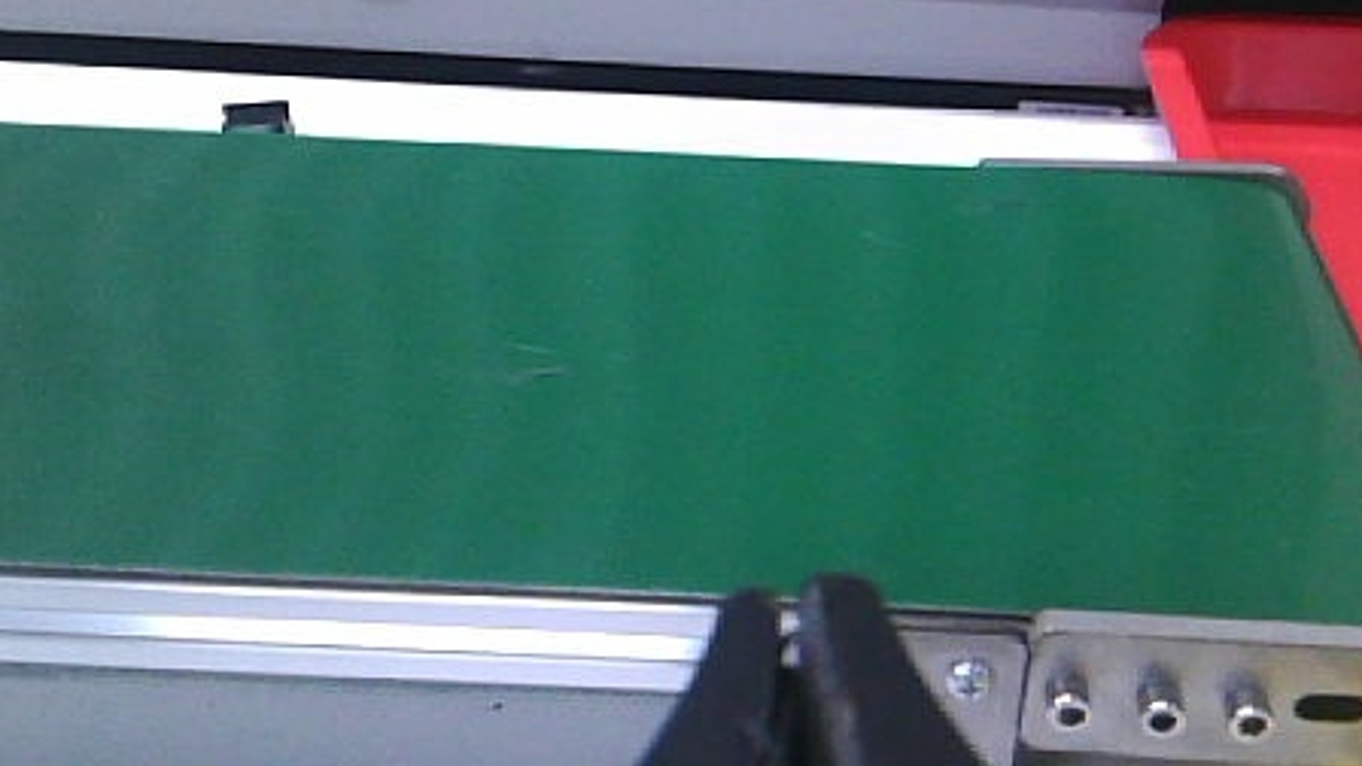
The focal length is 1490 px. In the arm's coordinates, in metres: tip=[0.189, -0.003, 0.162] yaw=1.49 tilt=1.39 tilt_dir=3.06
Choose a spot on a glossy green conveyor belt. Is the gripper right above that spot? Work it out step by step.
Glossy green conveyor belt: at (256, 357)
Spot straight below the gripper: below the picture
Offset right in the picture ≈ -0.108 m
Offset up in the picture ≈ 0.162 m
Picture right, in the arm's axes = (cos(yaw), sin(yaw)) = (cos(1.49), sin(1.49)) = (0.081, 0.997)
Picture up, in the arm's axes = (-sin(yaw), cos(yaw)) = (-0.997, 0.081)
Move = offset right × picture right + offset up × picture up = -0.108 × (0.081, 0.997) + 0.162 × (-0.997, 0.081) = (-0.170, -0.095) m
Goal = tip + move = (0.189, -0.003) + (-0.170, -0.095) = (0.019, -0.098) m
Distance to move = √((-0.170)² + (-0.095)²) = 0.195 m
Lined up (within 0.02 m)? 0.195 ≥ 0.02, so no
